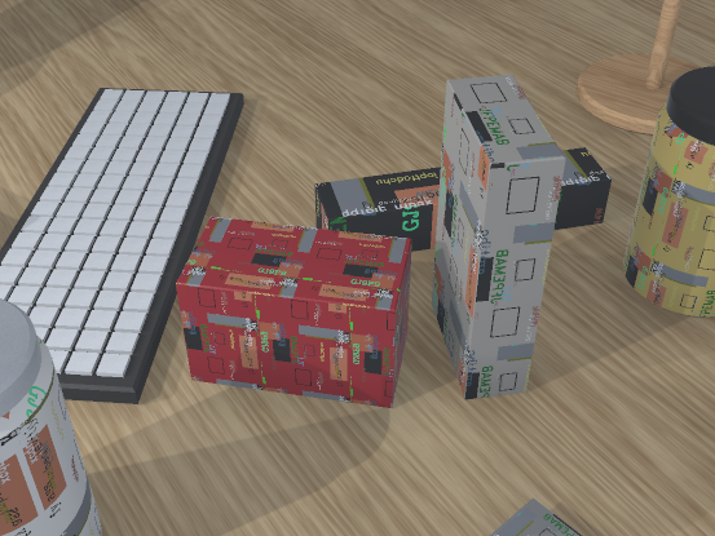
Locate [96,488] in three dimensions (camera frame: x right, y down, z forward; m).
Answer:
(-0.142, 0.120, 0.498)

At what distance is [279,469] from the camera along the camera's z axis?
0.51 m

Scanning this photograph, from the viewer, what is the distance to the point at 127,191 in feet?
2.25

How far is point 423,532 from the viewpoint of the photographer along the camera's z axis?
0.48 metres

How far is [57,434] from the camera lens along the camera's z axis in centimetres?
40.0

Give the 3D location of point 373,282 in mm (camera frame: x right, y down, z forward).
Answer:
(9, 8, 511)

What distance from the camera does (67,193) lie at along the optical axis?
0.69 meters

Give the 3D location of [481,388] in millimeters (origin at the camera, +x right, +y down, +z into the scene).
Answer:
(73, 71, 543)

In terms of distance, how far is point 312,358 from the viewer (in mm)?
528

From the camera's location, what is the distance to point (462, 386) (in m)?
0.55

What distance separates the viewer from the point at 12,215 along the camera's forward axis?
2.274 ft

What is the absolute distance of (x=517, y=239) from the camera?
47.6 centimetres
